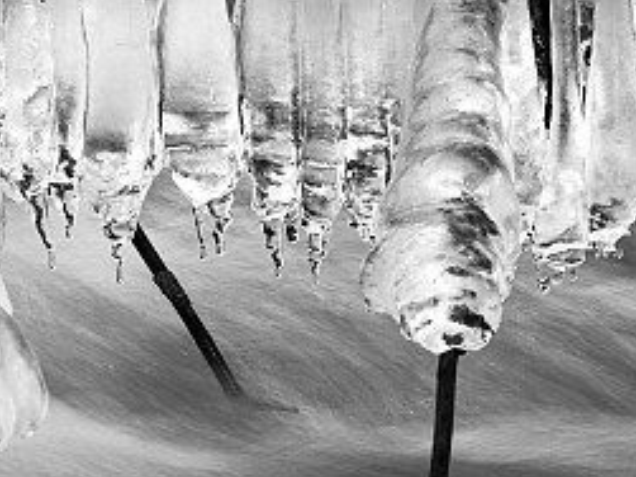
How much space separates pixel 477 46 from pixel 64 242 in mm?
4847

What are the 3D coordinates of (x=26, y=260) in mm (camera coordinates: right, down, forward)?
(-921, 69, 6782)

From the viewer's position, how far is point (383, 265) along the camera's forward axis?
186cm

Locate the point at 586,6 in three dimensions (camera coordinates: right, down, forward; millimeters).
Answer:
(358, -310, 2771)

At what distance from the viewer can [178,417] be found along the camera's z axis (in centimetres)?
608

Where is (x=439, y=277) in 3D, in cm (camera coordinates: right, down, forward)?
(11, 3, 184)

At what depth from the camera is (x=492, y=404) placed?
6327 millimetres

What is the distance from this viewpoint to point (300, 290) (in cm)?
670

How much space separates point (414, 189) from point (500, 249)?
10cm

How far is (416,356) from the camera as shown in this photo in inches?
250

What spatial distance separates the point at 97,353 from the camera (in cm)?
640

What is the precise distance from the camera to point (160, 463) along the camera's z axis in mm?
5675

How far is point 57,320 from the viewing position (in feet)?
21.3

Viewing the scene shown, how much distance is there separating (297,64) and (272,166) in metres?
0.15

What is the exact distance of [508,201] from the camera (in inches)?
75.1

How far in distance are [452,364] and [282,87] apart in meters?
0.55
